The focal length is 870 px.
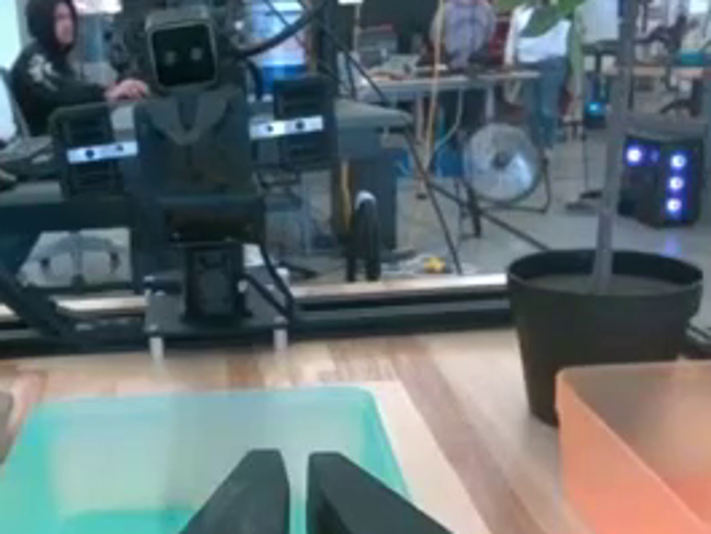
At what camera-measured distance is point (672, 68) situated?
4628 millimetres

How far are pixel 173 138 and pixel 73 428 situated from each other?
0.623ft

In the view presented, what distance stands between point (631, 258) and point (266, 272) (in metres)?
0.31

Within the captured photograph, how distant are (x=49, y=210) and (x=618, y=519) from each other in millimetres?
955

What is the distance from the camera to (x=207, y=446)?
47.1 cm

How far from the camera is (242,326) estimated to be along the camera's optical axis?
74.4 cm

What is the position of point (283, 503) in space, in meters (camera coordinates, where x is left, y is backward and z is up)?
(0.008, -0.090, -0.025)

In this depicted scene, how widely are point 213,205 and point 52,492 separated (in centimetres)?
31.5

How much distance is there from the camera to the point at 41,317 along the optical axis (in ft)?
2.40

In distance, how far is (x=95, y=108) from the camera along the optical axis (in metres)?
0.59

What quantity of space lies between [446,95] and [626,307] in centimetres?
408.1

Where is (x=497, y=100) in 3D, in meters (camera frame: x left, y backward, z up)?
(-0.681, -4.616, 0.823)

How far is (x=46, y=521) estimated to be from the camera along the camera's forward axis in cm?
44.2

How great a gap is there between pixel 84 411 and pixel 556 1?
353 millimetres

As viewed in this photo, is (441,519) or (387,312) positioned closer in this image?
(441,519)

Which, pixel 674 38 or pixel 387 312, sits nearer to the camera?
pixel 387 312

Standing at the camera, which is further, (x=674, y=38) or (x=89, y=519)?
(x=674, y=38)

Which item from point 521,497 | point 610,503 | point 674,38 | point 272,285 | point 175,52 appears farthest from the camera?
point 674,38

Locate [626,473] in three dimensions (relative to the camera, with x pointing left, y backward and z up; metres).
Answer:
(-0.123, -0.424, -0.097)

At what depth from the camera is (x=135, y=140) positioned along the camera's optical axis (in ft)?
1.91

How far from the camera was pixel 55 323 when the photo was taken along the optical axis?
0.74m

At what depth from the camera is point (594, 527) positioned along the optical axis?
1.549 ft

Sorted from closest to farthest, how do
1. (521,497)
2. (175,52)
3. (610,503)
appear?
(610,503) < (521,497) < (175,52)
